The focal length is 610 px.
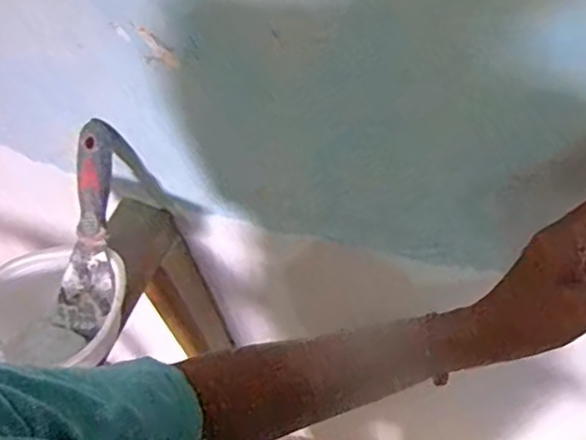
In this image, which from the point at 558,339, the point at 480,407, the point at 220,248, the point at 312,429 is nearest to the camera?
the point at 558,339

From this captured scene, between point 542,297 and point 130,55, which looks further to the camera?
point 130,55

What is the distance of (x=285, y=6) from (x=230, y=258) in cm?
38.6

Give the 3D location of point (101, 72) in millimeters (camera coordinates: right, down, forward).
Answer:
(-156, -120, 499)

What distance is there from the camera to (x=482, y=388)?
1.19 m

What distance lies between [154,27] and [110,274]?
24.7 centimetres

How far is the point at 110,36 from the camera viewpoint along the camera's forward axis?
18.02 inches

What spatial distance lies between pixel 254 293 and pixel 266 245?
17.2 centimetres

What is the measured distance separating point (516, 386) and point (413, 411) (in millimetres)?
210

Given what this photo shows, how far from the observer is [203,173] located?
22.56 inches

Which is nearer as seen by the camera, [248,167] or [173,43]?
[173,43]

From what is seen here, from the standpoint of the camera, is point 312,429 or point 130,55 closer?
point 130,55

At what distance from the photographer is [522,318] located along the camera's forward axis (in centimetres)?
35.1

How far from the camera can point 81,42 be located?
1.554ft

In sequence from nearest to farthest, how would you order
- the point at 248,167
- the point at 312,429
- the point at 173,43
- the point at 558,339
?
the point at 558,339 → the point at 173,43 → the point at 248,167 → the point at 312,429

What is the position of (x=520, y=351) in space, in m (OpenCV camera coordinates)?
(0.130, 0.075, 0.351)

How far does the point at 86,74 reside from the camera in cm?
50.7

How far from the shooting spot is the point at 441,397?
1.23 metres

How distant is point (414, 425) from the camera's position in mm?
1235

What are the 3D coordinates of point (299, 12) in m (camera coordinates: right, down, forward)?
(0.004, -0.128, 0.379)

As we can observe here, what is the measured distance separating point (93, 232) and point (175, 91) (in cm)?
16.8

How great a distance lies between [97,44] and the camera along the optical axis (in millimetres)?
469

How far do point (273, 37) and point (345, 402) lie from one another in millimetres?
243
